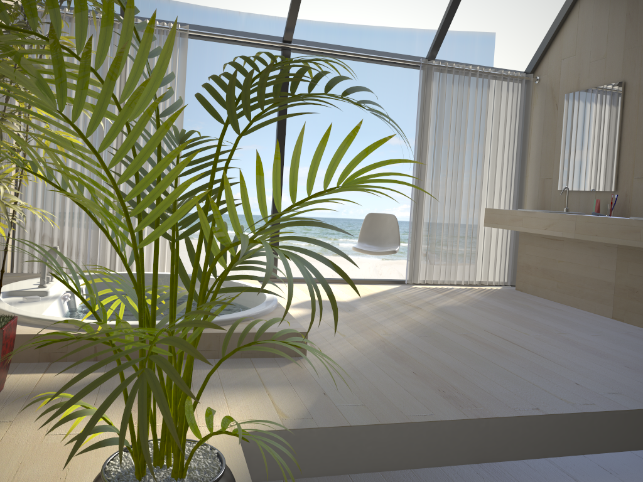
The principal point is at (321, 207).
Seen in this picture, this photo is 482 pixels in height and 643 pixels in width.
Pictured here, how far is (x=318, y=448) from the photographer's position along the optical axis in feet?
6.30

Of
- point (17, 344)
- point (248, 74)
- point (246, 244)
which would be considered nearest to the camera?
point (246, 244)

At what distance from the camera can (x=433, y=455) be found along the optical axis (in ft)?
6.71

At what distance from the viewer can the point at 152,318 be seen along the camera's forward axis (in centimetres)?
110

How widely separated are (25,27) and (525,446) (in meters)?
2.37

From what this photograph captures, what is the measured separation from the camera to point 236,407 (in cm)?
205

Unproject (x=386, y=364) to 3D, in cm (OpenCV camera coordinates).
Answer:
(32, 76, 270)

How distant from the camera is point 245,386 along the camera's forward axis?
89.5 inches

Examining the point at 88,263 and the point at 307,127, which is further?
the point at 307,127

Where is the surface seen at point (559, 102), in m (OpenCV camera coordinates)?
(2.19, -0.97, 5.12)

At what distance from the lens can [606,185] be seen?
177 inches

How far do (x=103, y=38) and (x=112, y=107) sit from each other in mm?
3737

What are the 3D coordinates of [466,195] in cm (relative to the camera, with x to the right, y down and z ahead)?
(138, -12, 528)

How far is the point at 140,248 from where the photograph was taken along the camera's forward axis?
106 centimetres

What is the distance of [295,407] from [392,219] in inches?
114

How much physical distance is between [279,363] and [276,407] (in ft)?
1.72

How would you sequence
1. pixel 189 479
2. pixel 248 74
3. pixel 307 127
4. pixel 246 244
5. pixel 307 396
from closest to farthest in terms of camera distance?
pixel 246 244 → pixel 189 479 → pixel 248 74 → pixel 307 396 → pixel 307 127

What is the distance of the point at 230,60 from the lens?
14.8 m

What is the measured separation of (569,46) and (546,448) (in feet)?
13.0

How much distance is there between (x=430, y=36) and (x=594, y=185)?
11684 millimetres

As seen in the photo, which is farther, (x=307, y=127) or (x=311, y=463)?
(x=307, y=127)

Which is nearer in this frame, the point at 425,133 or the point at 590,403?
the point at 590,403

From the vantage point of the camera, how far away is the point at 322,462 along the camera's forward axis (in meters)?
1.93
